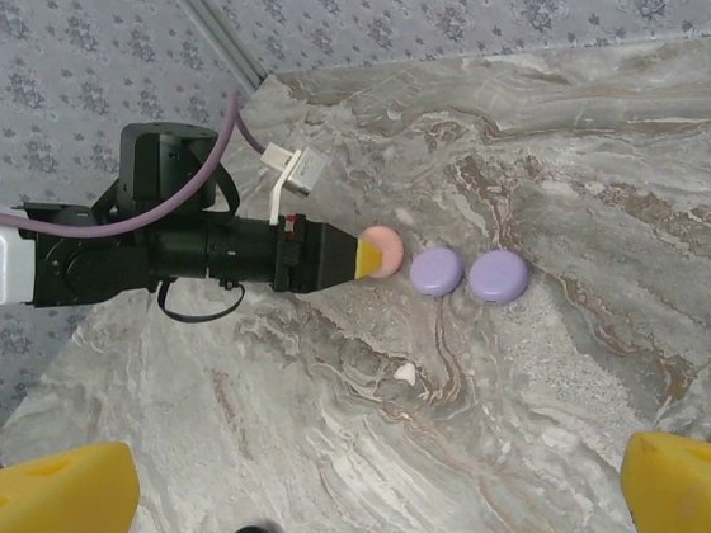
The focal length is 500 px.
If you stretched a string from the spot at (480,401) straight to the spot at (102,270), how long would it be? 11.7 in.
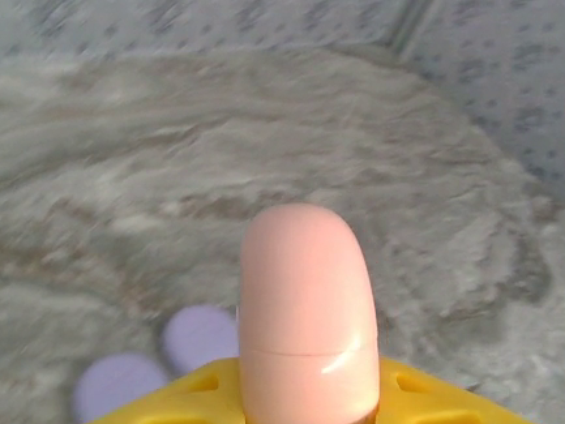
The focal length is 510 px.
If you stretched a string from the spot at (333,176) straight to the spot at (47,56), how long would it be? 11.7 in.
